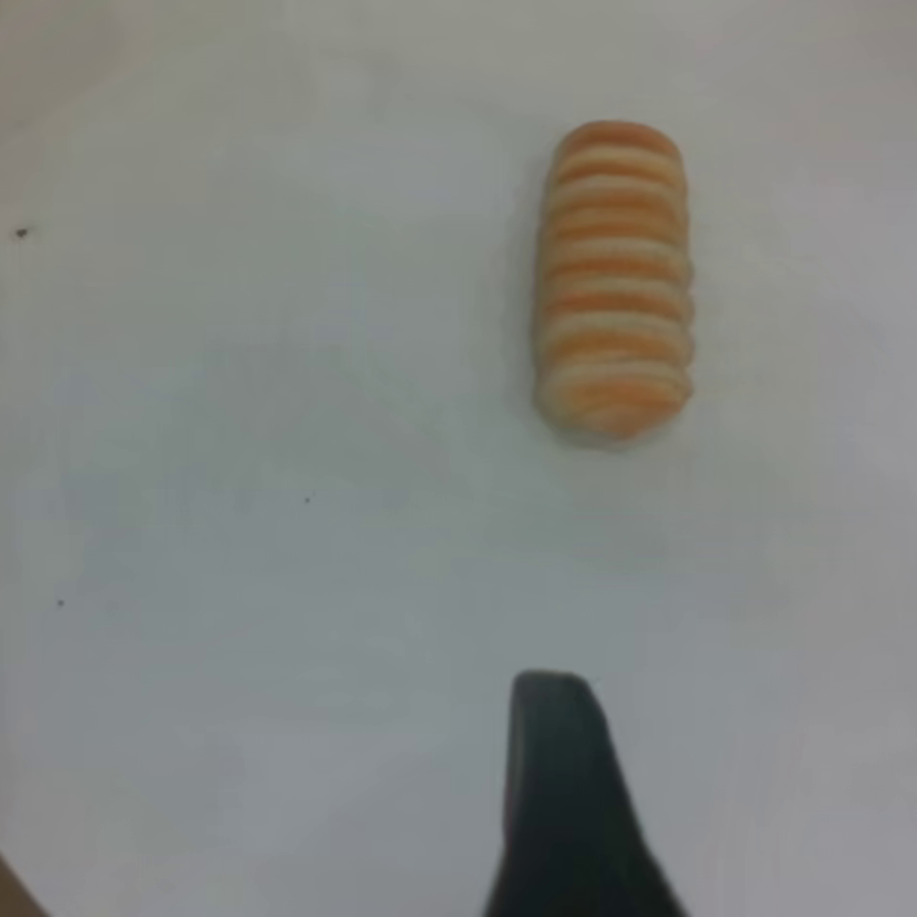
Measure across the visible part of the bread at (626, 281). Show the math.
Real size ≈ 6.1 cm
Edges: (537, 281), (690, 281)
Apparent size = 690 - 537 = 153 px
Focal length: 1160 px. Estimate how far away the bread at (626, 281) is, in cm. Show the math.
Distance from the camera = focal length × real size / apparent size = 1160 × 6.1 / 153 = 46.2 cm
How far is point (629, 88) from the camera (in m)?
0.55
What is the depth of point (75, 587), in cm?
44.7
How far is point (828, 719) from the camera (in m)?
0.44
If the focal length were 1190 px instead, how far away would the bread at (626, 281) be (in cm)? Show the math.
Distance from the camera = focal length × real size / apparent size = 1190 × 6.1 / 153 = 47.4 cm
